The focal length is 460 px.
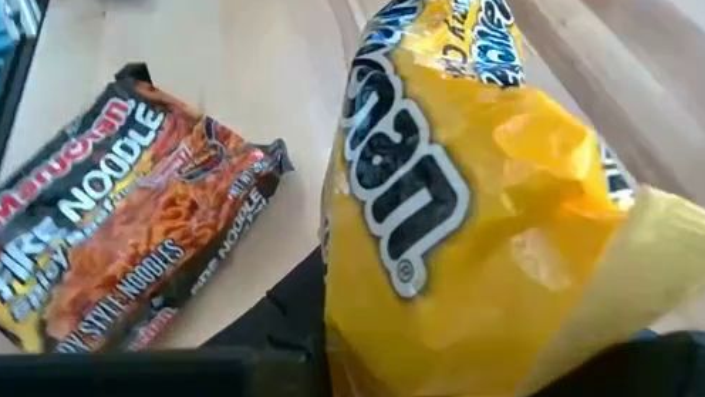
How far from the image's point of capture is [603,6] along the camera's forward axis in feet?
0.867

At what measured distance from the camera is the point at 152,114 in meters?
0.228

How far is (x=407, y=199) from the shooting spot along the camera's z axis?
2.60 inches

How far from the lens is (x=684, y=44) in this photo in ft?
0.781

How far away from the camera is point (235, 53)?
0.296 m

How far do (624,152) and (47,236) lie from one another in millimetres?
255

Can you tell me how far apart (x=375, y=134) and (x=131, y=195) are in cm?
16.2

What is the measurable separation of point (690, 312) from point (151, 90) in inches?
10.12

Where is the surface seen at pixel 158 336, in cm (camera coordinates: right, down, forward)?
(-8.1, 5.8, 19.8)

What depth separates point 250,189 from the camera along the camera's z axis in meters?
0.202

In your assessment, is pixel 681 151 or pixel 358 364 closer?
pixel 358 364

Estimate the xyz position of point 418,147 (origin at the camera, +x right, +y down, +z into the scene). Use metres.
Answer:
(0.010, -0.008, 0.067)

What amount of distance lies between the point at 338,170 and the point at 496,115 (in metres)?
0.029

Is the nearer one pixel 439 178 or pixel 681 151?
pixel 439 178

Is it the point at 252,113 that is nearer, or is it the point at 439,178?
the point at 439,178

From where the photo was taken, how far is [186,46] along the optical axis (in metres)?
0.310

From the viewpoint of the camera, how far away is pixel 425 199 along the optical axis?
0.210ft

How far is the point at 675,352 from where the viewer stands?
0.039 m

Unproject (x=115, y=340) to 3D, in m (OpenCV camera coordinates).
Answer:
(-0.089, 0.053, 0.177)

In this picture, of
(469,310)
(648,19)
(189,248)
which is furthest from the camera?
(648,19)

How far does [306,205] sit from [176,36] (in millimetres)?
181

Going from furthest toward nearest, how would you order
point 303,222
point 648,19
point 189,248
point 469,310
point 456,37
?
1. point 648,19
2. point 303,222
3. point 189,248
4. point 456,37
5. point 469,310

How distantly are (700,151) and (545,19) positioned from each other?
0.377 feet
